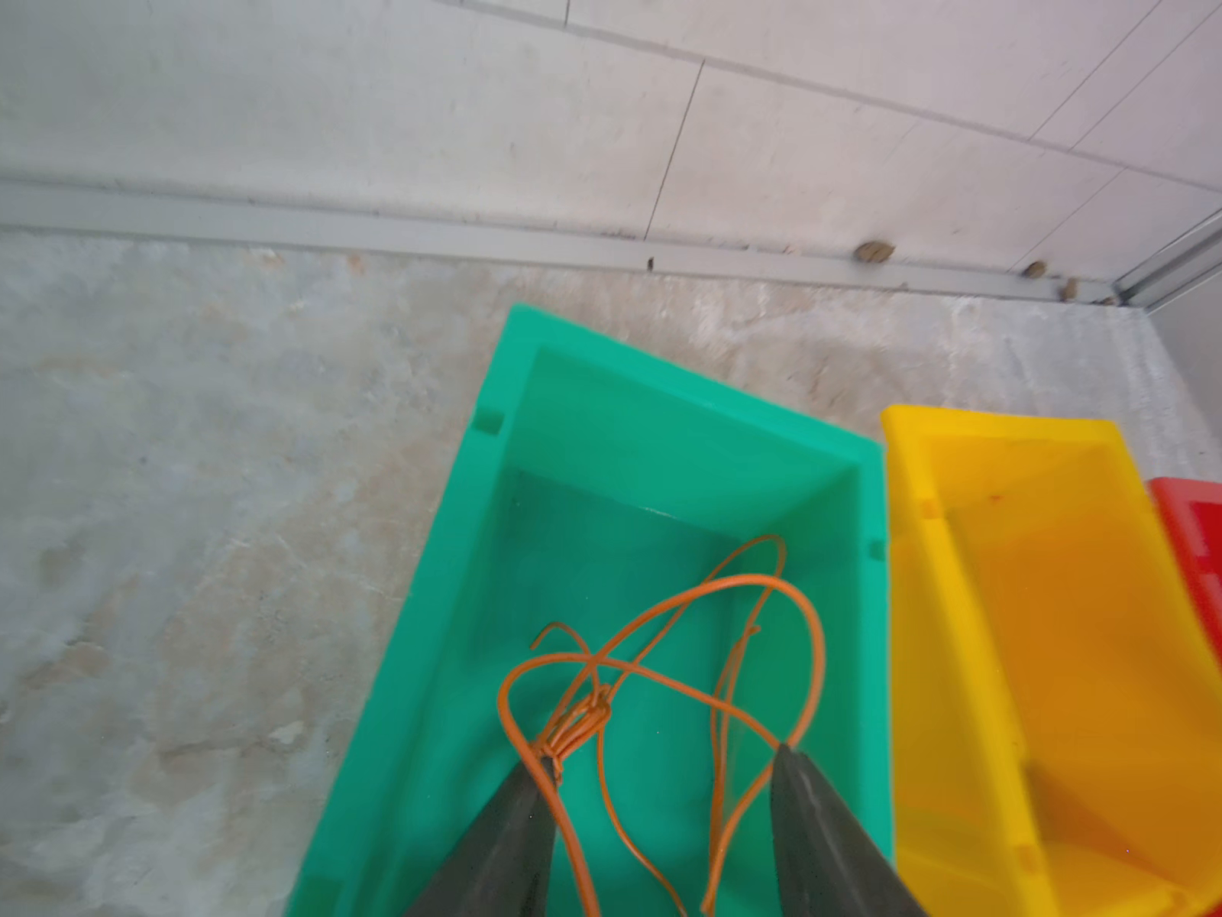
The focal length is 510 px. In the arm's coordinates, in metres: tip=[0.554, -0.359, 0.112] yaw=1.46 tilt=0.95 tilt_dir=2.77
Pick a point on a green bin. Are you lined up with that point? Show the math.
Green bin: at (668, 444)
Spot straight below the gripper: (579, 758)
Error right in the picture ≈ 0.015 m
Error up in the picture ≈ 0.086 m
Picture right, in the arm's axes = (cos(yaw), sin(yaw)) = (cos(1.46), sin(1.46)) = (0.111, 0.994)
Picture up, in the arm's axes = (-sin(yaw), cos(yaw)) = (-0.994, 0.111)
Move = error right × picture right + error up × picture up = 0.015 × (0.111, 0.994) + 0.086 × (-0.994, 0.111) = (-0.084, 0.024) m
Target = tip + move = (0.554, -0.359) + (-0.084, 0.024) = (0.470, -0.335) m
Length of the move = √((-0.084)² + 0.024²) = 0.087 m
Lined up (within 0.02 m)? 0.087 ≥ 0.02, so no
